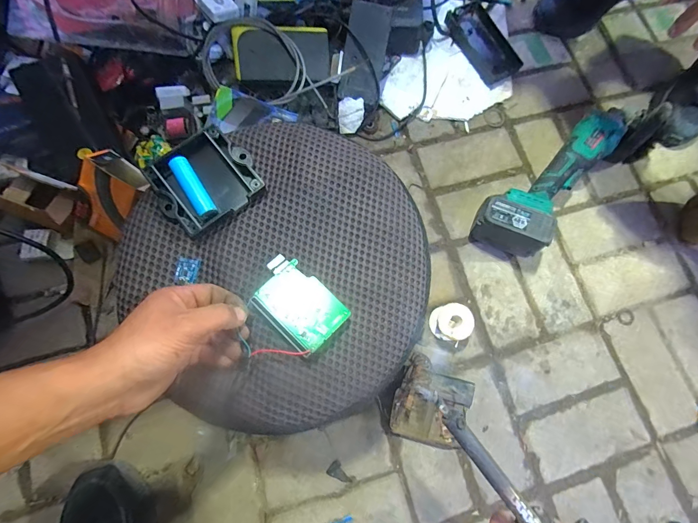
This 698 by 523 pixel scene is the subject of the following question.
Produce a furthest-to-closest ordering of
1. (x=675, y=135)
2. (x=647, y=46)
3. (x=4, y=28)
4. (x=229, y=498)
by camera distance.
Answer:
(x=647, y=46) > (x=675, y=135) > (x=4, y=28) > (x=229, y=498)

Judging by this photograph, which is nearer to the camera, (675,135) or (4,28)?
(4,28)

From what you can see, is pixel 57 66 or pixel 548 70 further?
pixel 548 70

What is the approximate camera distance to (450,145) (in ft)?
2.042

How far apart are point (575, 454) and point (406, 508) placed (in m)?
0.273

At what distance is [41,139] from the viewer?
526 millimetres

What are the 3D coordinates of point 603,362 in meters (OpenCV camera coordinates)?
(0.418, 0.167, 0.540)

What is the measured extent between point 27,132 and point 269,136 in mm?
494

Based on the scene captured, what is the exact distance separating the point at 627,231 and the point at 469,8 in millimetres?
534

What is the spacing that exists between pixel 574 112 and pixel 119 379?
2.695 ft

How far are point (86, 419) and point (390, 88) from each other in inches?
25.74

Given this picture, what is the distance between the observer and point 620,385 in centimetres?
52.9

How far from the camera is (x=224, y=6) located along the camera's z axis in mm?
523

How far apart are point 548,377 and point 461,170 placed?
1.255ft

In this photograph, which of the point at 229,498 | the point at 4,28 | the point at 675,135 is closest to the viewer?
the point at 229,498

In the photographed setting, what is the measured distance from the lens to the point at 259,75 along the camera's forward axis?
56.2 cm

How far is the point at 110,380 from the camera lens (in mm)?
222

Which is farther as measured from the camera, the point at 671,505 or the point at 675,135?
the point at 675,135

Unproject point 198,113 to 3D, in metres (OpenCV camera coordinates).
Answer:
(-0.256, -0.253, 0.559)

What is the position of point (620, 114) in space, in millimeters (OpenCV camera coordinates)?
(463, -251, 559)

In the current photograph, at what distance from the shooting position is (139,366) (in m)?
0.231

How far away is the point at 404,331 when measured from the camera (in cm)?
32.2

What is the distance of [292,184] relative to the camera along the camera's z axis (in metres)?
0.347
